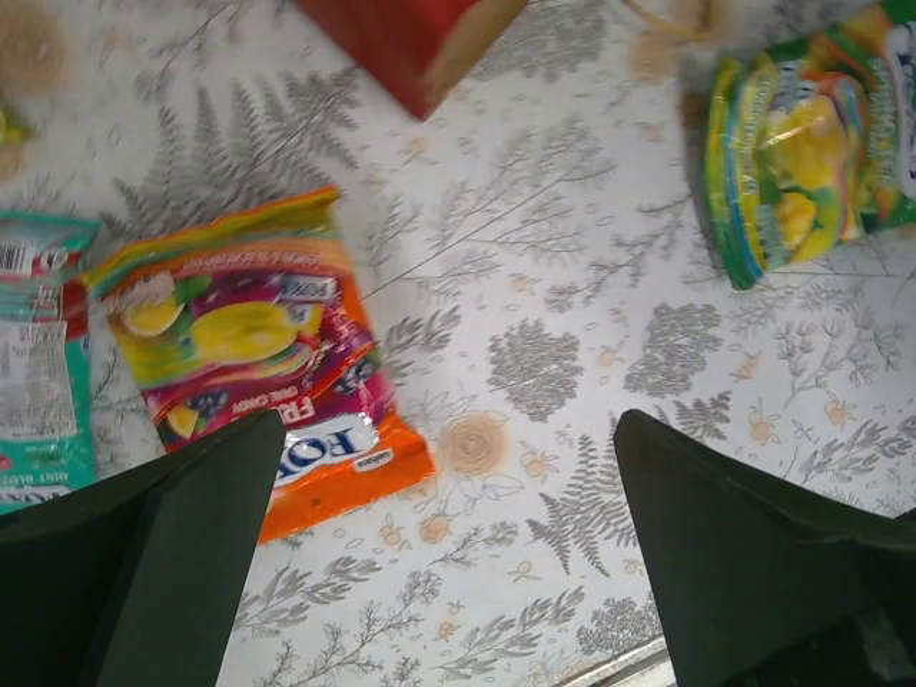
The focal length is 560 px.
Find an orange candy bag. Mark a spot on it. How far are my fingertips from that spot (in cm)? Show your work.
Where the fingertips would meet: pixel (447, 421), depth ≈ 14.9 cm
Orange candy bag: pixel (256, 379), depth ≈ 28.7 cm
Ahead = object depth - fingertip depth = 28.7 - 14.9 = 13.8 cm
Right of the fingertips ≈ -10.2 cm
Down from the fingertips ≈ -0.4 cm
Straight-line distance = √(ahead² + right² + down²) = √(13.8² + (-10.2)² + (-0.4)²) = 17.2 cm
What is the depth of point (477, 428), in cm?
33.8
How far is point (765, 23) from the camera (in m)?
0.328
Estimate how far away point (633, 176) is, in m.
0.330
